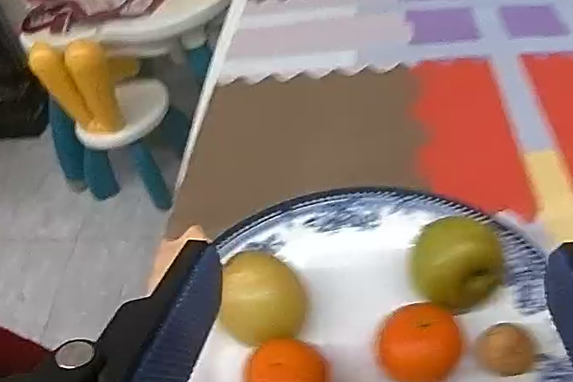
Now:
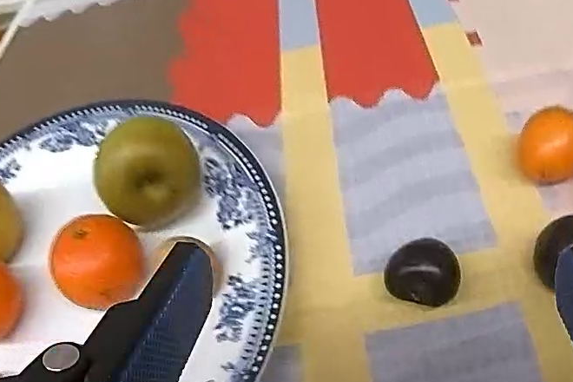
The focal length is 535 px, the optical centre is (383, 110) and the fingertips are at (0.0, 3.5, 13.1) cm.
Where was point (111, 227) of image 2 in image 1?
[442, 316]
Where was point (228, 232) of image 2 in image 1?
[530, 317]
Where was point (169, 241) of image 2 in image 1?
[489, 326]
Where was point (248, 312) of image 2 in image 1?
out of view
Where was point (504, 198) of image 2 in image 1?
out of view
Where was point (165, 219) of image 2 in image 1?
[474, 306]
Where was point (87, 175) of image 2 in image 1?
[387, 262]
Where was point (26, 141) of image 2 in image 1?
[285, 218]
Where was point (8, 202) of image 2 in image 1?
[294, 282]
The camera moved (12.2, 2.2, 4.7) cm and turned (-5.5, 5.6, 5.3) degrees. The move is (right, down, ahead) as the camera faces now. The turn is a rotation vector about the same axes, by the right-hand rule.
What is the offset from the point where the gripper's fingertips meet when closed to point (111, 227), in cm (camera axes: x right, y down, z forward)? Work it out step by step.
Match in image 1: (442, 316)
Lens distortion: too large to triangulate
Depth by eye ≈ 19.0 cm
Right of the camera ≈ -10.9 cm
Down from the camera ≈ 4.6 cm
From the fingertips = (right, down, depth) - fingertips = (-10.9, 4.6, 19.0) - (0.0, 3.5, 13.1) = (-10.9, 1.1, 5.9) cm
Between the fingers? no
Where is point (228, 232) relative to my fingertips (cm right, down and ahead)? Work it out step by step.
Match in image 1: (530, 317)
Lens distortion: too large to triangulate
Depth by eye ≈ 21.5 cm
Right of the camera ≈ -6.5 cm
Down from the camera ≈ 5.1 cm
From the fingertips = (right, down, depth) - fingertips = (-6.5, 5.1, 21.5) - (0.0, 3.5, 13.1) = (-6.5, 1.6, 8.4) cm
Between the fingers? no
